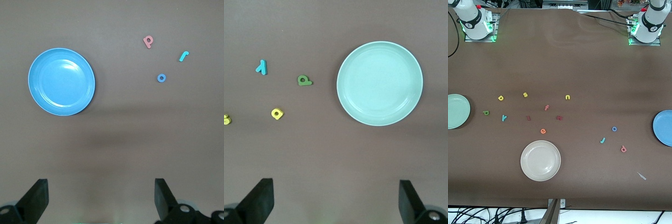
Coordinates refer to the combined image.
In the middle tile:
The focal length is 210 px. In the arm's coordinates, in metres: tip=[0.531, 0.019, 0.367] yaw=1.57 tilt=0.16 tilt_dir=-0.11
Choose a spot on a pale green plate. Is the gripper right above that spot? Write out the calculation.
Pale green plate: pixel (379, 82)
Going straight down, the gripper lands at: (348, 90)
Error right in the picture ≈ 0.074 m
Error up in the picture ≈ 0.017 m
Picture right, in the arm's axes = (cos(yaw), sin(yaw)) = (cos(1.57), sin(1.57)) = (0.001, 1.000)
Picture up, in the arm's axes = (-sin(yaw), cos(yaw)) = (-1.000, 0.001)
Move = error right * picture right + error up * picture up = 0.074 * (0.001, 1.000) + 0.017 * (-1.000, 0.001) = (-0.017, 0.074) m
New position = tip + move = (0.531, 0.019) + (-0.017, 0.074) = (0.514, 0.093) m
Distance to move = sqrt((-0.017)^2 + 0.074^2) = 0.076 m
Lined up (within 0.02 m)? 0.076 >= 0.02, so no
